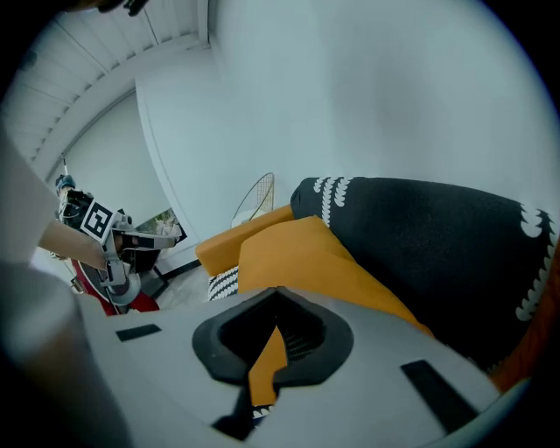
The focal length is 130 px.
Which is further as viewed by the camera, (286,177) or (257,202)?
(257,202)

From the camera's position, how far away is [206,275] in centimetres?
121.6

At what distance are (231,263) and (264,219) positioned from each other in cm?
28.4

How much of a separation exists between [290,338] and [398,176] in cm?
39.2

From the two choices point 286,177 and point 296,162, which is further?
point 286,177

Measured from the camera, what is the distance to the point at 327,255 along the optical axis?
0.306 meters

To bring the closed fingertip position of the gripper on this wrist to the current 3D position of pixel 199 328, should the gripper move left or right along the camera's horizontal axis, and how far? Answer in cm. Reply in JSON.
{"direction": "left", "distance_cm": 3.1}

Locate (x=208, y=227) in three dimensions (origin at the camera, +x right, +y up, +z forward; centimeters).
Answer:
(-77.0, -8.5, 138.2)

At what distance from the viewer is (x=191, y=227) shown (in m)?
1.331

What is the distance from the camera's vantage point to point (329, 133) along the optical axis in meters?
0.395

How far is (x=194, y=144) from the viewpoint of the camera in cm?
111.7

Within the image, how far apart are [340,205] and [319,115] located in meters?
0.331

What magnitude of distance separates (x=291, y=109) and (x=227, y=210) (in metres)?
1.136

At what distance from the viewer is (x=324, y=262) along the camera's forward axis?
0.293 m

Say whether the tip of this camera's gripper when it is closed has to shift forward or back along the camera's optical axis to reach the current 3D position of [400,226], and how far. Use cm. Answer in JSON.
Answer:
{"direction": "forward", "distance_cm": 13.1}

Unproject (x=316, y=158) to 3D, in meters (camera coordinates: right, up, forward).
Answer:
(0.162, 0.259, 0.516)

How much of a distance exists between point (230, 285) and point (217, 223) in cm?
102.3

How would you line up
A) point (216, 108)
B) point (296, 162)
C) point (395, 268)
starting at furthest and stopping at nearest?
point (216, 108)
point (296, 162)
point (395, 268)

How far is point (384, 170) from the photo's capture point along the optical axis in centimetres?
28.3

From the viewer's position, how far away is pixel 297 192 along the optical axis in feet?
2.250

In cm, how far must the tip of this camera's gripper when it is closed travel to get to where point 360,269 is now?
25.7

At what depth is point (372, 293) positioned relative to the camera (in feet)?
0.678

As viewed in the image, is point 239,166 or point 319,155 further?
point 239,166

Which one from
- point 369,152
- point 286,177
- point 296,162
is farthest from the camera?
point 286,177

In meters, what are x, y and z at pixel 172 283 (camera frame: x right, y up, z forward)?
(-1.230, -0.737, 1.231)

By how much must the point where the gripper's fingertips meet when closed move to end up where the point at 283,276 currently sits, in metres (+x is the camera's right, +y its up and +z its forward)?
(0.019, -0.078, 0.185)

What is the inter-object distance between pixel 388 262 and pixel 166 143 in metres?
1.871
